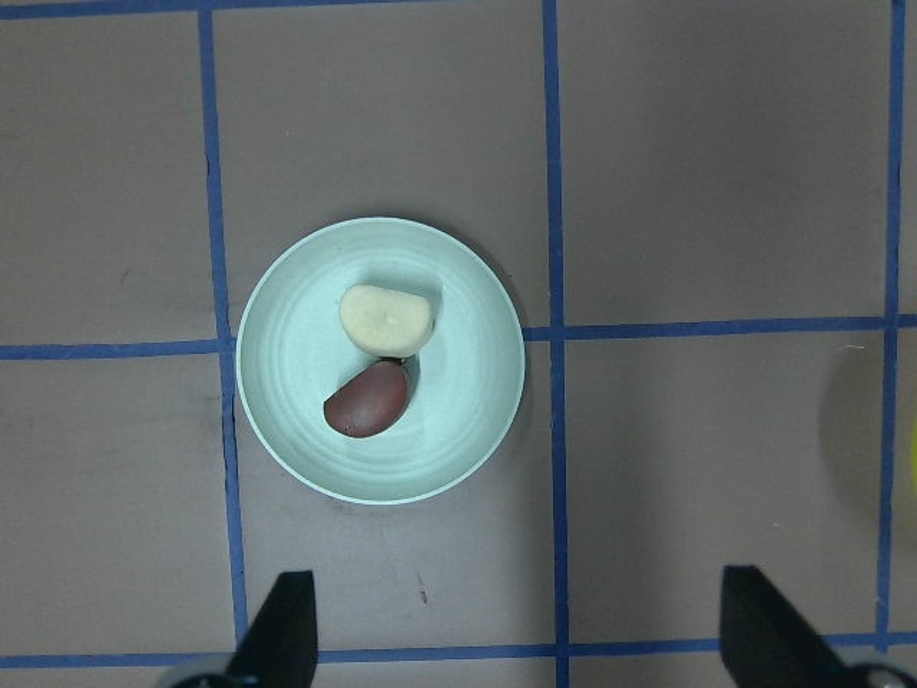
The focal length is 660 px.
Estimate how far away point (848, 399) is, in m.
0.486
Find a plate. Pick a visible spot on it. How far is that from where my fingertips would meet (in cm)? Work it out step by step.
Where the fingertips would meet: at (513, 584), depth ≈ 16.0 cm
Plate: at (297, 357), depth ≈ 48.2 cm
Ahead = object depth - fingertip depth = 48.2 - 16.0 = 32.2 cm
Right of the fingertips ≈ -13.4 cm
Down from the fingertips ≈ -4.8 cm
Straight-line distance = sqrt(ahead^2 + right^2 + down^2) = sqrt(32.2^2 + (-13.4)^2 + (-4.8)^2) = 35.2 cm
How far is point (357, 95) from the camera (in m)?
0.472
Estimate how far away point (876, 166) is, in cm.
47.3
